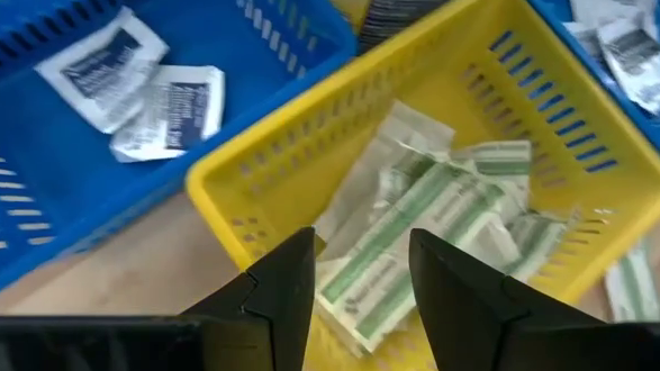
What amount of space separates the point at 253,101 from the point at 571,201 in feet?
0.519

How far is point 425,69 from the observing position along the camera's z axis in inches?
6.82

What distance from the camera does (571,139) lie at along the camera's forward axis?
160mm

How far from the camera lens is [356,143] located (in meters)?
0.182

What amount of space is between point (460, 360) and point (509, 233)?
110 millimetres

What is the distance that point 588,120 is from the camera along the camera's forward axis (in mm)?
150

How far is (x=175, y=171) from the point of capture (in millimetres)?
117

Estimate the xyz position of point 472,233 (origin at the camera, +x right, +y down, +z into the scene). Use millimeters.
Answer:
(59, 20, 149)

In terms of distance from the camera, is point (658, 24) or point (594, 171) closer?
point (594, 171)

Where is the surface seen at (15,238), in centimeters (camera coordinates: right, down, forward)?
(-11.6, 2.0, 13.3)

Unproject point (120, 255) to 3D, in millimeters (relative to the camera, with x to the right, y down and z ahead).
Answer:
(-93, 31, 162)

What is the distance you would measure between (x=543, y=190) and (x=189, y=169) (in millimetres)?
163

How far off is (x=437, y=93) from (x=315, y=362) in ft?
0.477

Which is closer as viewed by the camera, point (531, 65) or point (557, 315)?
point (557, 315)

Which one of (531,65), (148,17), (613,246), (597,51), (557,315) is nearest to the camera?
(557,315)

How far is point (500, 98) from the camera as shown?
17.8cm

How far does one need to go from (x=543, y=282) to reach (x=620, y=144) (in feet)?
0.215

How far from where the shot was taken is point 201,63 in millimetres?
179

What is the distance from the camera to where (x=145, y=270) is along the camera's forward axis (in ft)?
0.531

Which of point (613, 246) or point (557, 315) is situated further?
point (613, 246)

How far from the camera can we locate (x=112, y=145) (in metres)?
0.164

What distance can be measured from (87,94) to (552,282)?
212mm

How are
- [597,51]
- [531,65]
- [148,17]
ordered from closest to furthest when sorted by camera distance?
[531,65] < [148,17] < [597,51]
